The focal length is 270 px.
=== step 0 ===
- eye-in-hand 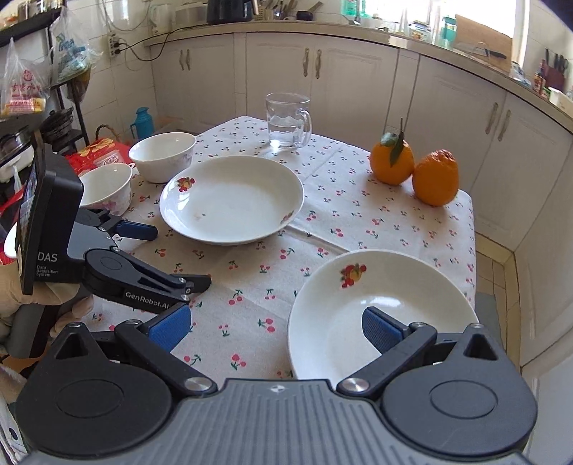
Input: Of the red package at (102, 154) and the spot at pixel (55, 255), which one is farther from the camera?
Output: red package at (102, 154)
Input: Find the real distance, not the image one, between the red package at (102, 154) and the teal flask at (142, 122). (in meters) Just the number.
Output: 1.111
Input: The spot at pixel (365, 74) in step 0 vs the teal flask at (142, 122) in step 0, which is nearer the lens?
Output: spot at pixel (365, 74) in step 0
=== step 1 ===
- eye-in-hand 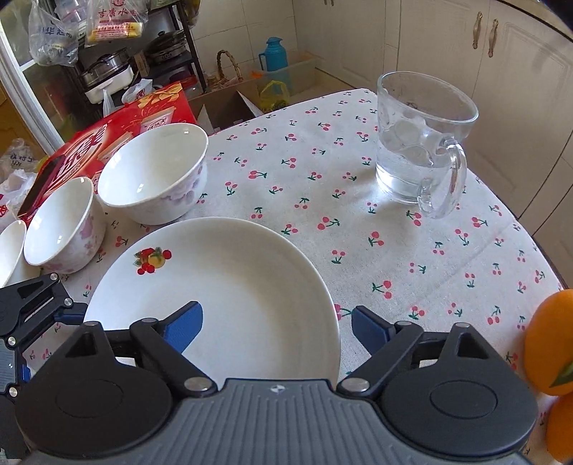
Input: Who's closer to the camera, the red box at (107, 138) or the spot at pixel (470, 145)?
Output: red box at (107, 138)
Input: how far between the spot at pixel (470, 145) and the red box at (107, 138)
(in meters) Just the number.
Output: 1.098
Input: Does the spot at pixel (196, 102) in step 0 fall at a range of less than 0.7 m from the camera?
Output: Nope.
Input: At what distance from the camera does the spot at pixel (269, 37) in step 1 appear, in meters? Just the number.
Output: 1.266
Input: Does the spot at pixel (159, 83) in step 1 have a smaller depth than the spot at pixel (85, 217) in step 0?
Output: Nope.
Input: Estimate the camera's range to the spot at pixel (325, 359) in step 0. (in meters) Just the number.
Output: 0.203
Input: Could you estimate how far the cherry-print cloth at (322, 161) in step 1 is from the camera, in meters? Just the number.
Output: 0.251
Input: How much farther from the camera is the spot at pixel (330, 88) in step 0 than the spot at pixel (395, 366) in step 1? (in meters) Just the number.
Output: 0.953
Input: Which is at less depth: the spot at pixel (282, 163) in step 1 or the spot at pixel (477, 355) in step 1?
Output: spot at pixel (477, 355) in step 1
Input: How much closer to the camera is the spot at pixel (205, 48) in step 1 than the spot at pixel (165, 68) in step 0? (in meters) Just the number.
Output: 0.187
